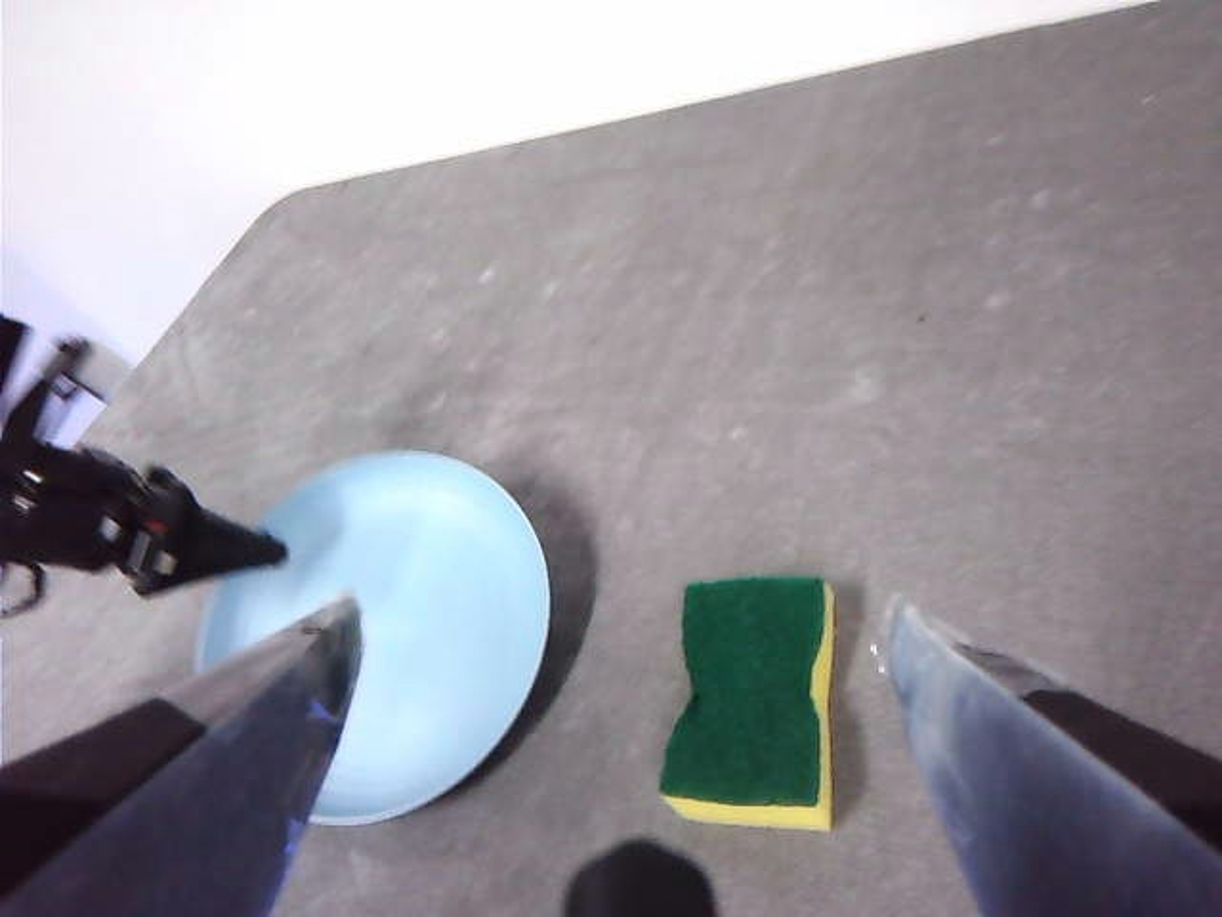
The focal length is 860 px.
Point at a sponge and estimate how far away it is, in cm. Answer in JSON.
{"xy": [751, 698], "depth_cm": 36.1}
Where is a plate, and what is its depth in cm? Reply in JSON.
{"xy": [392, 631], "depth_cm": 51.1}
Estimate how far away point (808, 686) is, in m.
0.36
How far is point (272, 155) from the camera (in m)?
0.99
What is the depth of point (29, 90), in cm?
100.5
